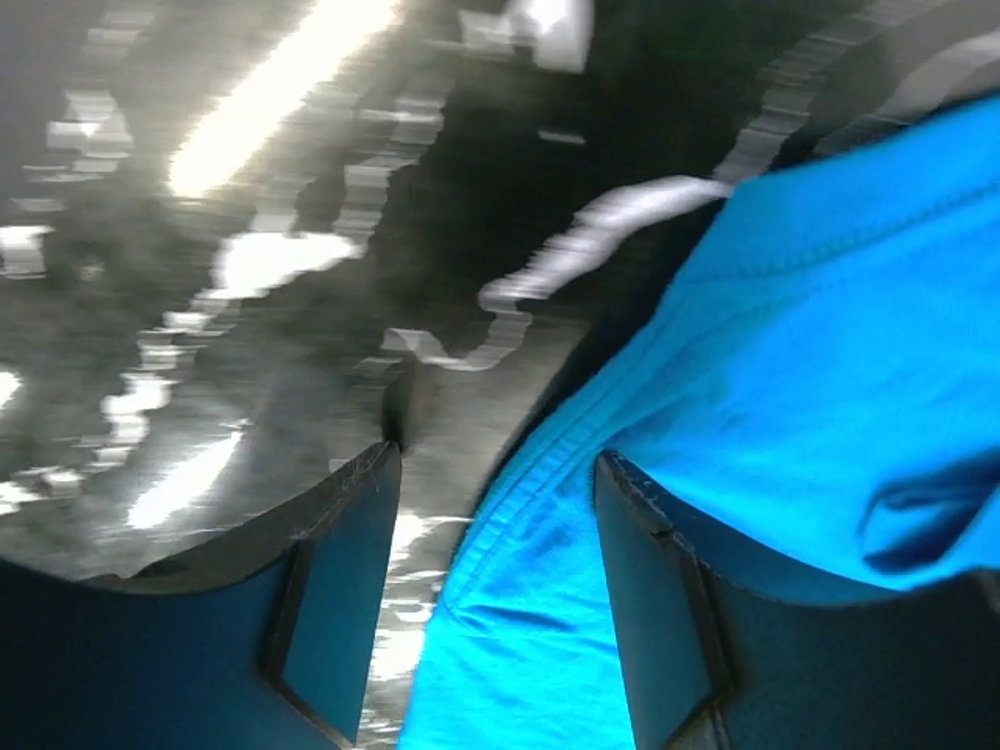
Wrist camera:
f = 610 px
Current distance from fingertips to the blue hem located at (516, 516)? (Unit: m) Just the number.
0.019

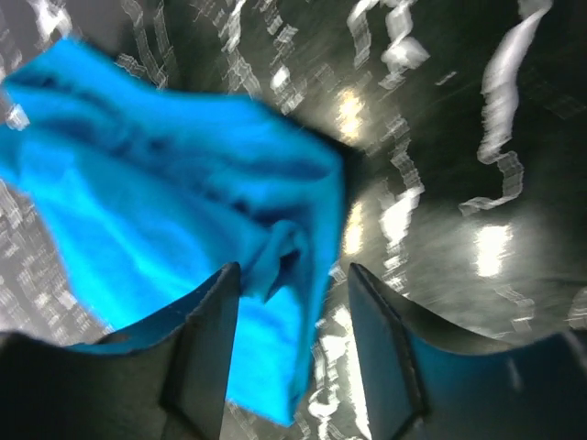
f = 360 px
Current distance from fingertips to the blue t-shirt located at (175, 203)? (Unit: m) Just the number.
0.070

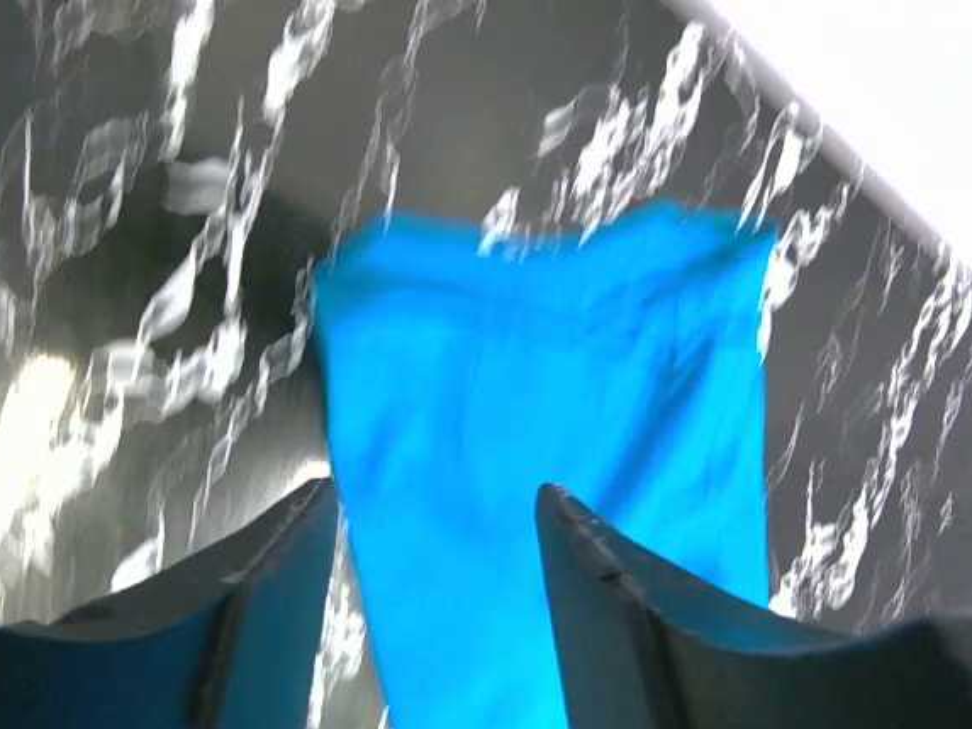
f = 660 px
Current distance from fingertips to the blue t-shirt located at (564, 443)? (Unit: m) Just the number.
0.170

